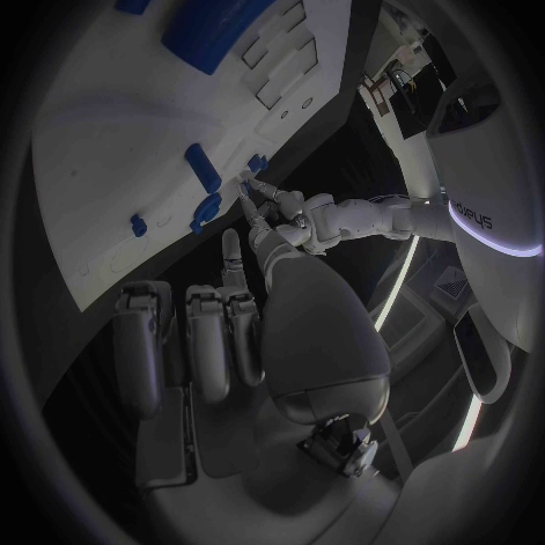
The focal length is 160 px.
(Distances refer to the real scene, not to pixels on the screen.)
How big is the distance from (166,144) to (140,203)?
2.01 inches

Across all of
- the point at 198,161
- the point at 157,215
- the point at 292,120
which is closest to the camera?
the point at 198,161

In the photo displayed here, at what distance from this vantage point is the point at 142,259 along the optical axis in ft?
0.664

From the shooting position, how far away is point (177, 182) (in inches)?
5.17

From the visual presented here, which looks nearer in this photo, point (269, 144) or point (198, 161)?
point (198, 161)

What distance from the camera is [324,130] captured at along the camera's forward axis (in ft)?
1.467

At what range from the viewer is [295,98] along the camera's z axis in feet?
0.534

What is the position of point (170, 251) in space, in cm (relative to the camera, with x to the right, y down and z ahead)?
(-23.1, -3.8, 30.6)

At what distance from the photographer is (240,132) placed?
163 mm

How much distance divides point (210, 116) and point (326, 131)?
557 millimetres

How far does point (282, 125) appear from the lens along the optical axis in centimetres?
21.4

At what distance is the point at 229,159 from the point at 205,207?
0.084m

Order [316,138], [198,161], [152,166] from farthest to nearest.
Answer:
[316,138] > [198,161] > [152,166]

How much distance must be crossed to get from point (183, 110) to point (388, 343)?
2762 mm

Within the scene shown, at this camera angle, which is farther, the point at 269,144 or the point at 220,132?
the point at 269,144

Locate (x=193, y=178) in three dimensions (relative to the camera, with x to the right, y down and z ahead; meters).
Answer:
(-0.095, -0.091, 0.160)

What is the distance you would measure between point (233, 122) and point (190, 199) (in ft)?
0.365

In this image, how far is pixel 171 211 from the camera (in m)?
0.178

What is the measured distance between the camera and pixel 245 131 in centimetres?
17.0

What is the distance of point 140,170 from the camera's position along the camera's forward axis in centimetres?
7.8

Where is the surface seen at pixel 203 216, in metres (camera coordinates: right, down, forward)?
(-0.132, -0.085, 0.270)

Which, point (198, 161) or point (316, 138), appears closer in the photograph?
point (198, 161)

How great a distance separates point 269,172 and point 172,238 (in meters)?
0.321
